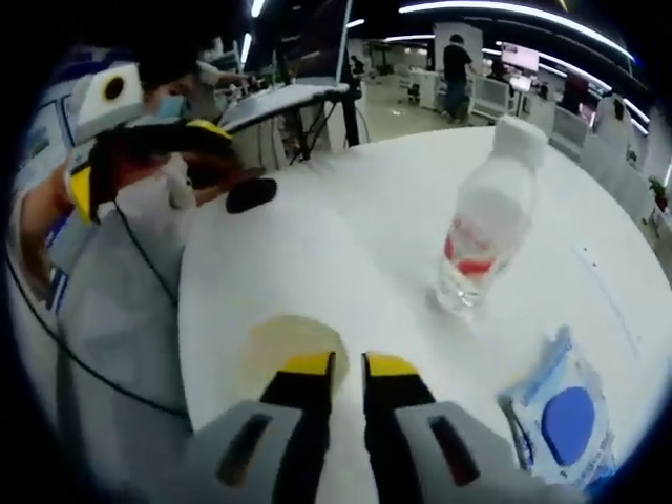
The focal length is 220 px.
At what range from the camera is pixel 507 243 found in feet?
0.363

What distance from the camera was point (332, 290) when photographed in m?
0.231

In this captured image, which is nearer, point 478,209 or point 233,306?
point 478,209

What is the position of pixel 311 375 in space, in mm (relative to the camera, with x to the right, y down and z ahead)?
(-15, 52, 86)

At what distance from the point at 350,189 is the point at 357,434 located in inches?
12.92

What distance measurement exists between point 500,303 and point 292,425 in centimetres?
23.0

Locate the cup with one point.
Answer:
[275,347]

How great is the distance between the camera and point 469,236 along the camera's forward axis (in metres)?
0.130

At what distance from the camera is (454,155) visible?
40.1 cm

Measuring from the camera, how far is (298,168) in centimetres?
41.9

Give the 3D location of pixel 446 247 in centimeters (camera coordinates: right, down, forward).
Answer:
(8.2, -0.7, 16.5)

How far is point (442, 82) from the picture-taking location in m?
2.528

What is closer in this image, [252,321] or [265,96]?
[252,321]

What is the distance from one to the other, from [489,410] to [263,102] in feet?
2.098

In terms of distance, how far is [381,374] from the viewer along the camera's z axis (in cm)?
9.0

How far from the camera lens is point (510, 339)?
16.4 centimetres

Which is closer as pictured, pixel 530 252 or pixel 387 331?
pixel 387 331

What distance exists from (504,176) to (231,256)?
31.5 centimetres

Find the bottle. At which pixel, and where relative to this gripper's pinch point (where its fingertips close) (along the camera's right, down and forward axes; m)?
(484, 225), offset (0.074, -0.074, -0.013)
